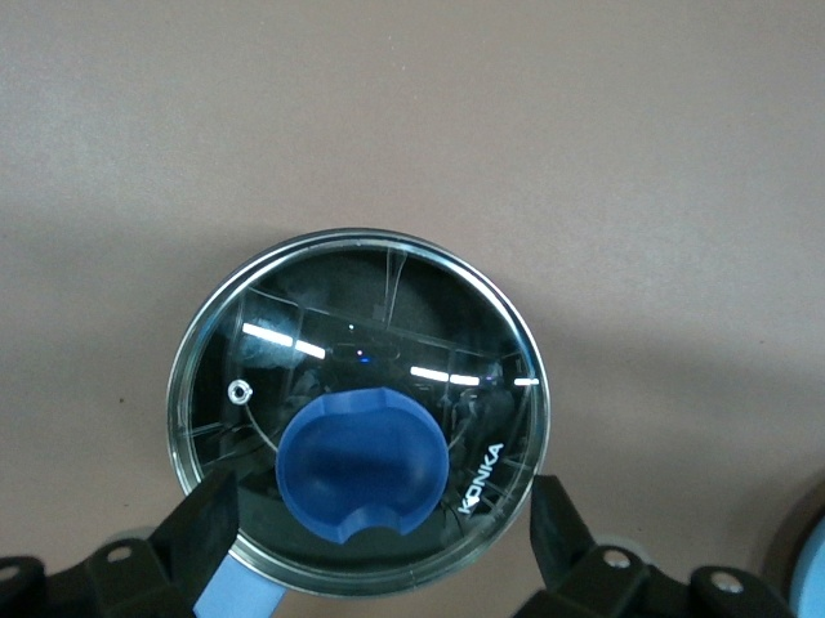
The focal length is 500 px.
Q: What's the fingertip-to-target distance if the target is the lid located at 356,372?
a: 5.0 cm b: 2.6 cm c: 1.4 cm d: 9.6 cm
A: d
